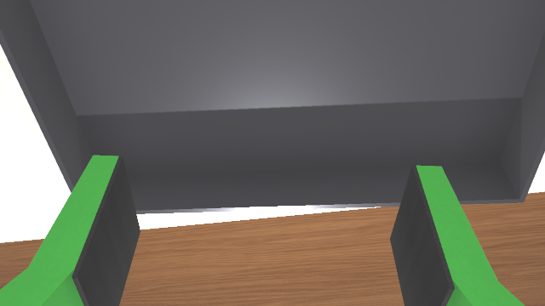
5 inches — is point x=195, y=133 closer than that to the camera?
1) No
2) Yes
1) No
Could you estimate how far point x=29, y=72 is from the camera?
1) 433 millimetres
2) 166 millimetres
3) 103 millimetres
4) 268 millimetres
4) 268 millimetres
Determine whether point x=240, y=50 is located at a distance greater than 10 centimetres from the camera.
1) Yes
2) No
1) Yes
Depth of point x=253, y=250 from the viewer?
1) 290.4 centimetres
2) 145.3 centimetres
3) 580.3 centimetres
2) 145.3 centimetres
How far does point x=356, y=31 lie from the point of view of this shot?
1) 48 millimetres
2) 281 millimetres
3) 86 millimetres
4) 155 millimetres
2) 281 millimetres
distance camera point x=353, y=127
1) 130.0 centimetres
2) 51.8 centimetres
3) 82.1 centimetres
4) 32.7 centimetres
4) 32.7 centimetres
